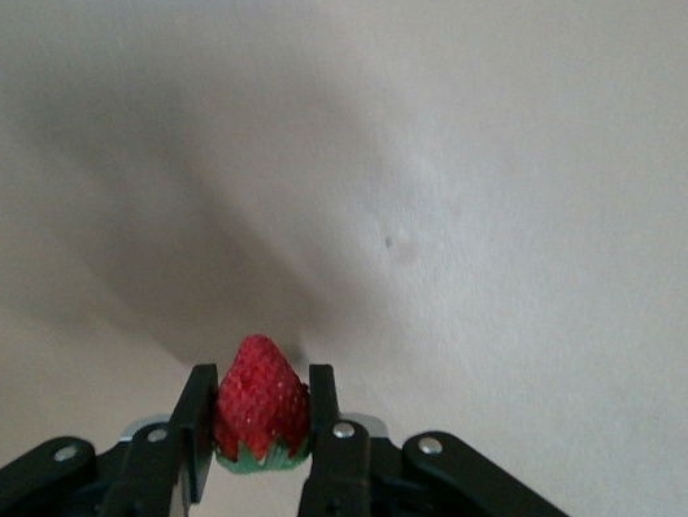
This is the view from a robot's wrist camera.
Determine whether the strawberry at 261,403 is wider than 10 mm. yep
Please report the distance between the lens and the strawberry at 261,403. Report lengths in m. 0.136 m
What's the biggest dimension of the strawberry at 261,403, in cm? 3.9 cm
